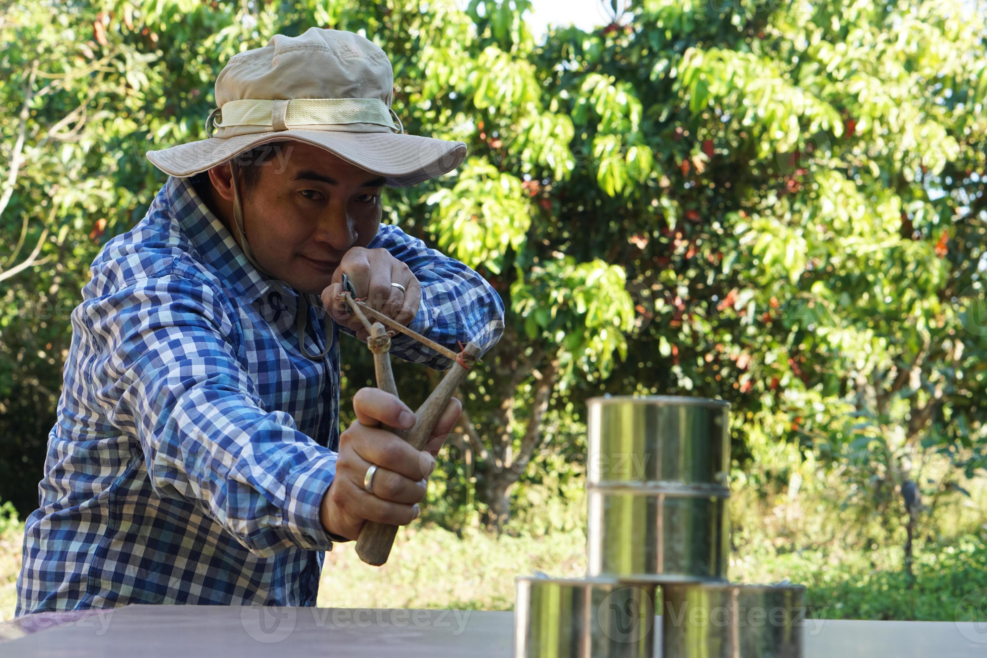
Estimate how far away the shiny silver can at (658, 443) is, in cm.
154.8
